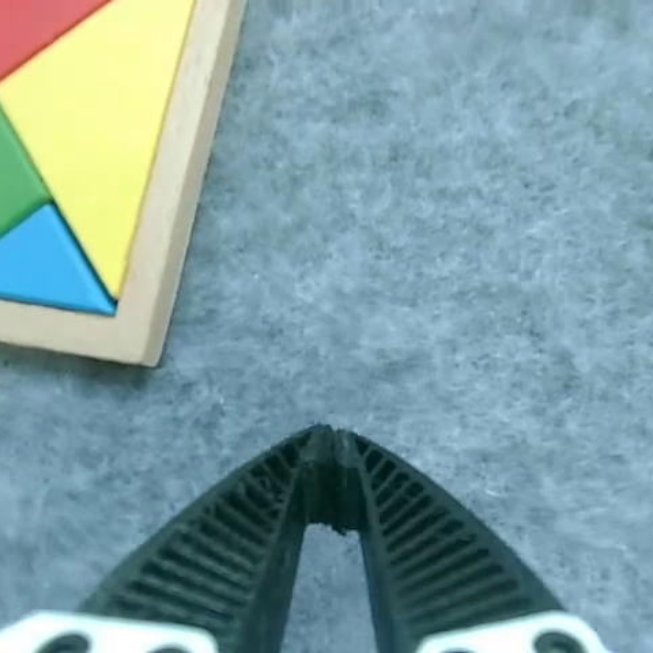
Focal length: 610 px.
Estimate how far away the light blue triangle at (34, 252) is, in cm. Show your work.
Actual size ≈ 2.3 cm
Edge pixels: (27, 300), (42, 206)
Size in pixels = √((42 - 27)² + (300 - 206)²) = 95 px
Depth = focal length × actual size / size in pixels = 610 × 2.3 / 95 = 14.8 cm
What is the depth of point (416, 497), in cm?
10.3
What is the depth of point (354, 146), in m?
0.152
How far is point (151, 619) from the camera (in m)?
0.077
